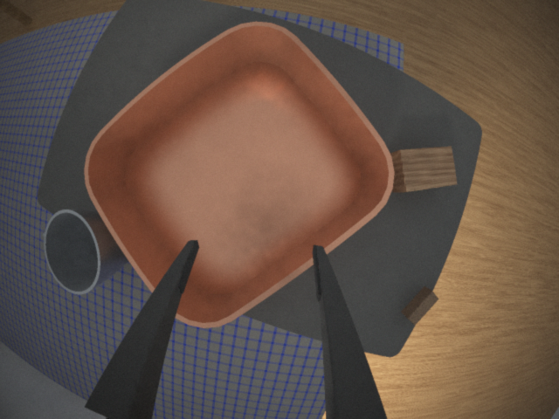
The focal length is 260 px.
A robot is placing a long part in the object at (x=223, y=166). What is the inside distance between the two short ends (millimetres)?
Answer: 260
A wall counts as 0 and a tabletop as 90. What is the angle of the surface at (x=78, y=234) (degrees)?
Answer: 8
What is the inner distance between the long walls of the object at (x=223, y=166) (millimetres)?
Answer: 229
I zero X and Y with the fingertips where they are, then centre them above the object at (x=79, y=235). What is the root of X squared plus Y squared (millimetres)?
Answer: 225
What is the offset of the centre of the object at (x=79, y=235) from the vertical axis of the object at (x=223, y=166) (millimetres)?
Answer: 210
